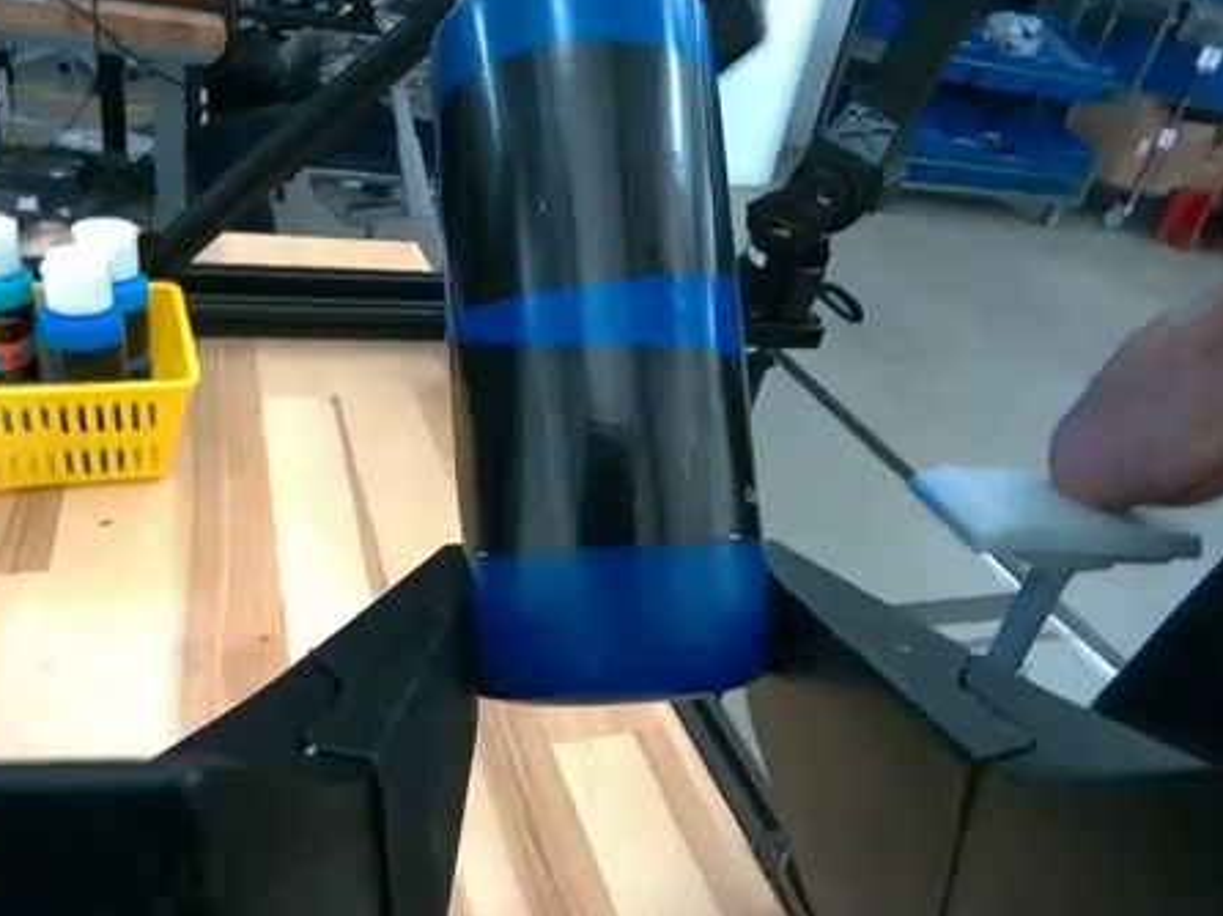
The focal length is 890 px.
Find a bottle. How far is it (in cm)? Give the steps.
Position in the image: (83, 355)
Edge pixels: (83, 248), (83, 379)
Size in the image = 379 − 248 = 131 px
Physical size ≈ 5.6 cm
Distance from the camera = focal length × physical size ÷ size in the image = 890 × 5.6 ÷ 131 = 38.0 cm
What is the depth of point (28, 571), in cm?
35.4
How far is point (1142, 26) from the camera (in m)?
4.01
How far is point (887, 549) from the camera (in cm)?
206.7
